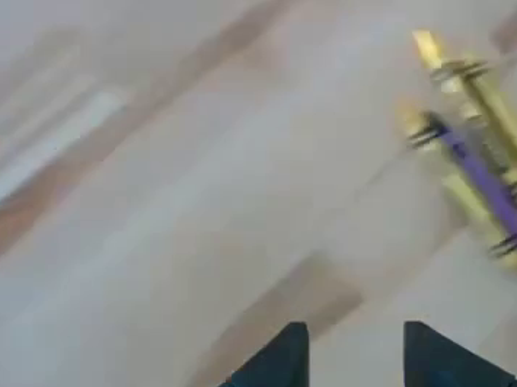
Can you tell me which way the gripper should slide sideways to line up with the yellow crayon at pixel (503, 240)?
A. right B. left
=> A.
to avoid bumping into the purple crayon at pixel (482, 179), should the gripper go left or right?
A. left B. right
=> A.
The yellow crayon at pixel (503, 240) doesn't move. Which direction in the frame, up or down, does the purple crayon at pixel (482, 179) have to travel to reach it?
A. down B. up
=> A.
